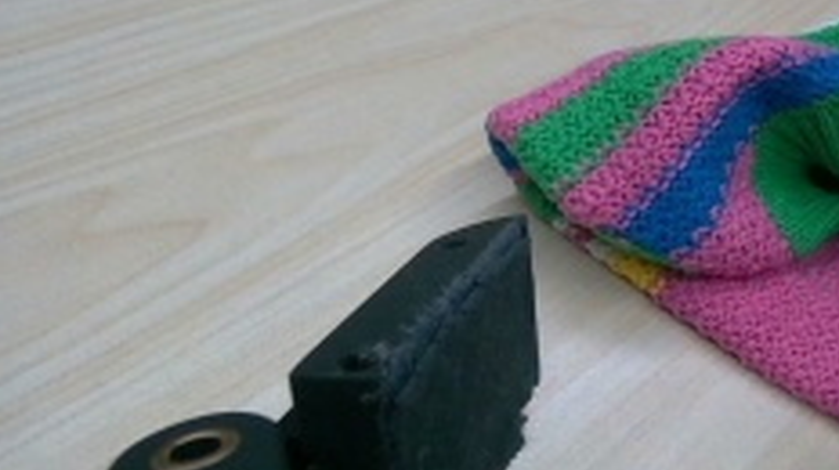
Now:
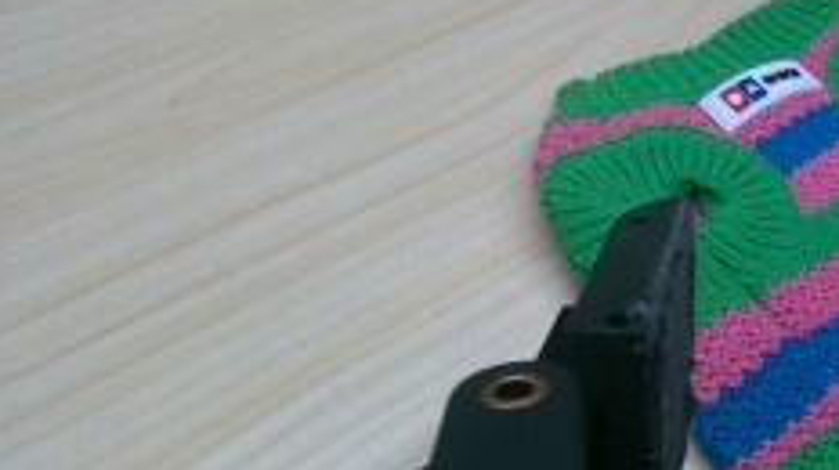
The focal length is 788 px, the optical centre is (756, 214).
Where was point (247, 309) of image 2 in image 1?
out of view
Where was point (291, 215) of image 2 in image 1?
out of view
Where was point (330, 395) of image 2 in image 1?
[171, 21]
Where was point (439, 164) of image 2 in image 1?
out of view
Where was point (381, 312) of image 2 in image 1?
out of view
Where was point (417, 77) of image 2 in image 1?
out of view
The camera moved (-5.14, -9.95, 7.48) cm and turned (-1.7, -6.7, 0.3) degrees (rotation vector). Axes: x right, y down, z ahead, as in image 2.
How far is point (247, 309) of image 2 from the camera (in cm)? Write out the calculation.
Match in image 1: out of view, so can't triangulate
Estimated depth ≈ 17.5 cm
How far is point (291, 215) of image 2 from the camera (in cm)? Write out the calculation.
Match in image 1: out of view, so can't triangulate
Estimated depth ≈ 19.3 cm
